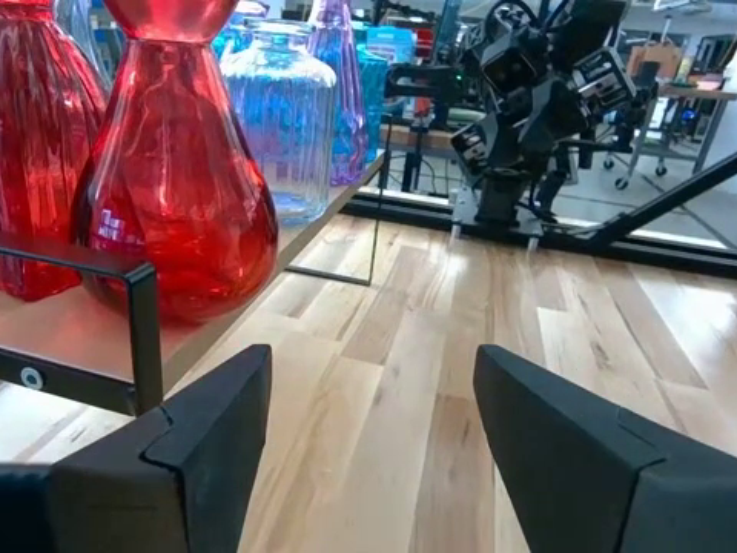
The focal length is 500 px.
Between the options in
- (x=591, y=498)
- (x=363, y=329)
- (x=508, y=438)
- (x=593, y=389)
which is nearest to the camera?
(x=591, y=498)

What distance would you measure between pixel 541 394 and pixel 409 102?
1.854 m

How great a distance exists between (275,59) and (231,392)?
20.1 centimetres

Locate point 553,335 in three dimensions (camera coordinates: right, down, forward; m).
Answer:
(0.177, 0.057, 0.490)

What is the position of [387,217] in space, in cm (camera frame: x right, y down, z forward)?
(2.8, -9.0, 76.2)

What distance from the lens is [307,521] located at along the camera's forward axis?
0.864 feet

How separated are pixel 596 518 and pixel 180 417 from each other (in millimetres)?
59

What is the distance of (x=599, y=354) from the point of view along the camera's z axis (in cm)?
46.6

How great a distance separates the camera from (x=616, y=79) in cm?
48.1

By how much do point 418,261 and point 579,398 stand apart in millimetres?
546

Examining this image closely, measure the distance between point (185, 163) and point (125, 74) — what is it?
0.029 meters

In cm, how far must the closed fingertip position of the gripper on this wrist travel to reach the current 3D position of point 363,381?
28.2

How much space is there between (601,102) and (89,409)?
51.2 cm

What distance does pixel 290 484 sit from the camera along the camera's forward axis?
284 mm

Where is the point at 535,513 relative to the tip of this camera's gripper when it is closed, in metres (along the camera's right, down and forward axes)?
(0.025, 0.020, -0.025)

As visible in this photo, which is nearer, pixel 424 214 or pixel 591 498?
pixel 591 498

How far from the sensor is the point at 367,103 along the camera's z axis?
403 millimetres

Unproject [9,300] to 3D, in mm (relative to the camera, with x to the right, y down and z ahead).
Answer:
(-119, 8, 157)

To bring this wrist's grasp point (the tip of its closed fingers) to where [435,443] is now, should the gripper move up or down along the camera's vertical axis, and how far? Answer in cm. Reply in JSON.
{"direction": "down", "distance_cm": 9.1}

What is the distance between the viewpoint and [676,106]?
5.453 m

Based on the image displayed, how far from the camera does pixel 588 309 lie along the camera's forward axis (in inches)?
21.68

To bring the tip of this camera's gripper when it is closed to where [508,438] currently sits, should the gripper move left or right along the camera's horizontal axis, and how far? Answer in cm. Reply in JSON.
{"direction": "right", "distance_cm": 2.3}

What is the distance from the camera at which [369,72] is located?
0.395 metres

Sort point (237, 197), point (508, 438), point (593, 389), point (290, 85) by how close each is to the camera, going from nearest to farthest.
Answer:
point (508, 438), point (237, 197), point (290, 85), point (593, 389)

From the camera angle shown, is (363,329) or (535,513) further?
(363,329)

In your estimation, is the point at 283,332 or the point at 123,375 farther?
the point at 283,332

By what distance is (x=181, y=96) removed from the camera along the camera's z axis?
138 mm
